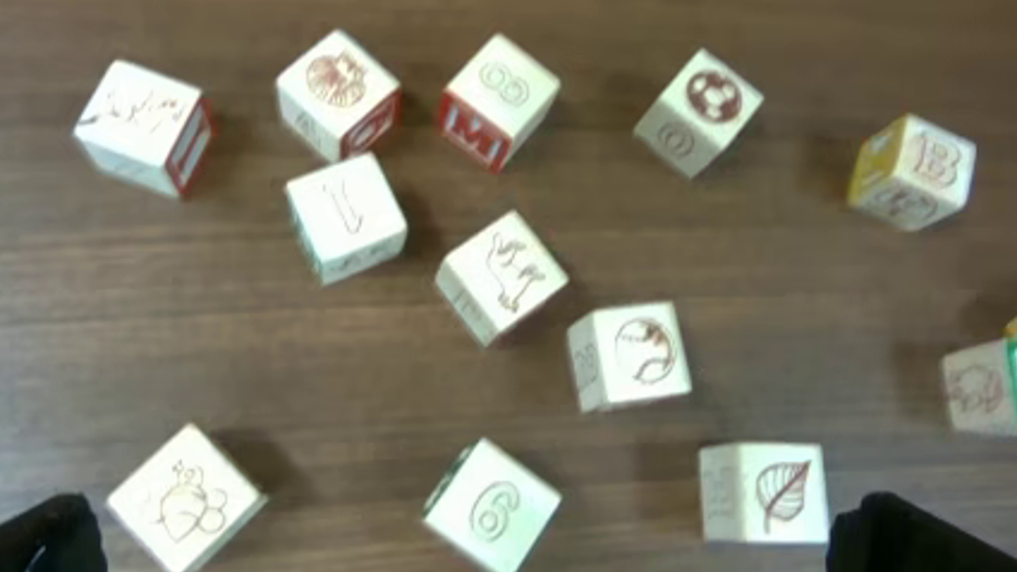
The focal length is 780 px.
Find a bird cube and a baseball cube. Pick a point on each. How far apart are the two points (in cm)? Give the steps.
Bird cube: pixel (491, 503), depth ≈ 23.3 cm
Baseball cube: pixel (183, 503), depth ≈ 21.9 cm
Gap across the image ≈ 8.8 cm
Depth gap = 23.3 - 21.9 = 1.4 cm
Straight-line distance = √(gap across the image² + depth gap²) = √(8.8² + 1.4²) = 8.9 cm
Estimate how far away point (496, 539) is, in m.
0.230
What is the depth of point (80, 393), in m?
0.252
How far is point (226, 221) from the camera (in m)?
0.278
